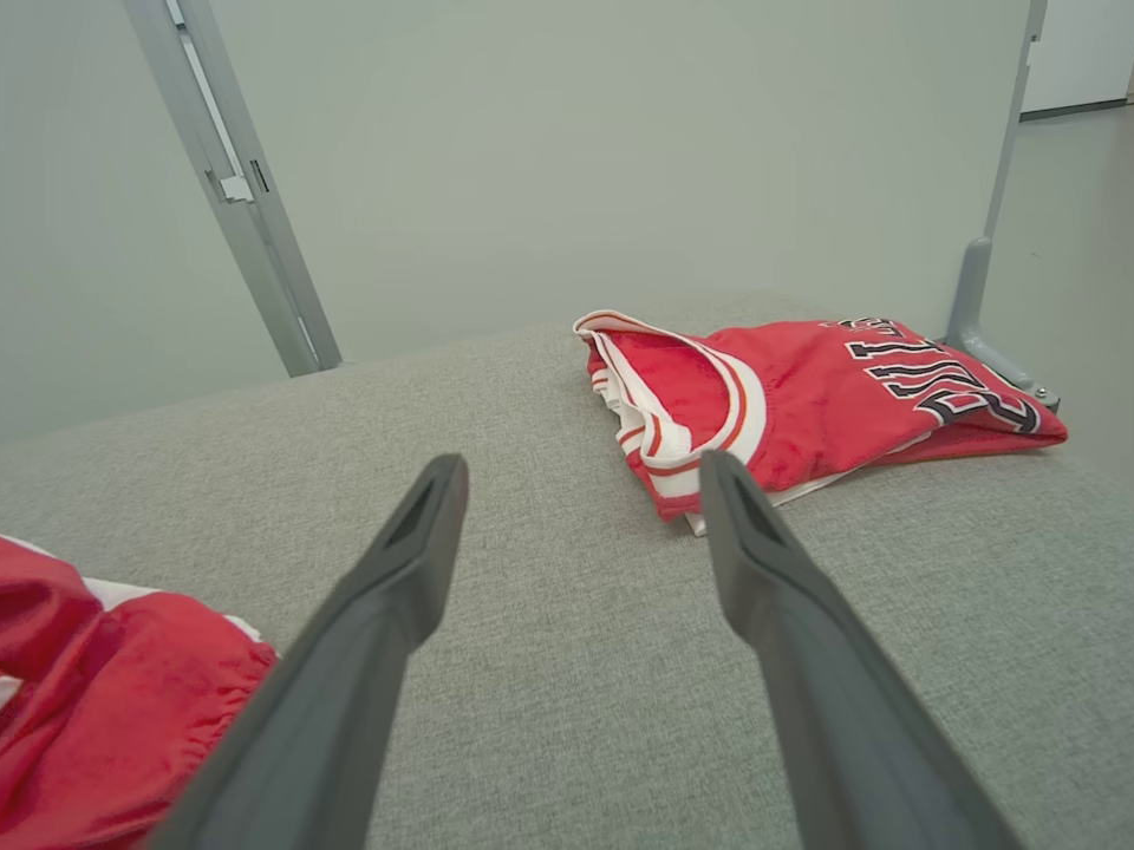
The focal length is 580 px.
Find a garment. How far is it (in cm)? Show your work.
Pixel: (822, 397)
Edge pixels: (620, 421), (1066, 434)
Size in the image = √((1066 − 620)² + (434 − 421)²) = 446 px
Real size ≈ 21.8 cm
Distance = focal length × real size ÷ size in the image = 580 × 21.8 ÷ 446 = 28.3 cm
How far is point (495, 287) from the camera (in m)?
0.776
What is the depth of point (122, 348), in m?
0.723
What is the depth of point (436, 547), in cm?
8.7
